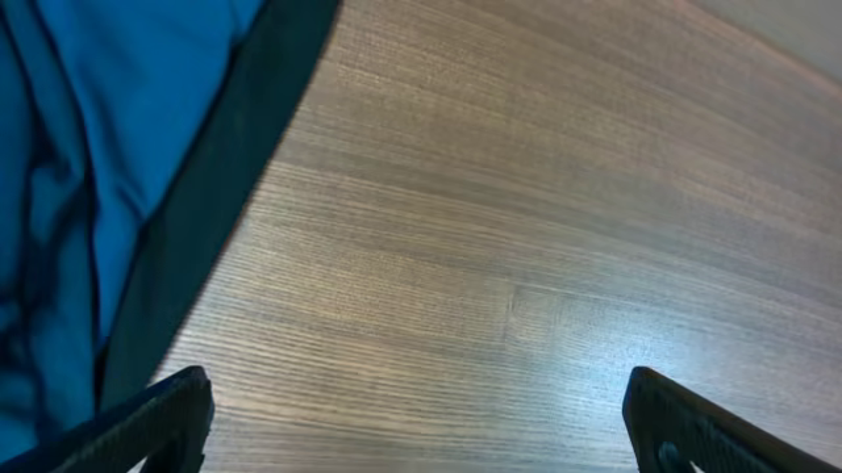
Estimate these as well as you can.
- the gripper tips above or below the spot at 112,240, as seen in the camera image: below
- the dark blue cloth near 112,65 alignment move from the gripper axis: 147 millimetres left, 58 millimetres up
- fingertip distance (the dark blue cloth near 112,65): 215 millimetres
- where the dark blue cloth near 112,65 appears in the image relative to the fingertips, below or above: above
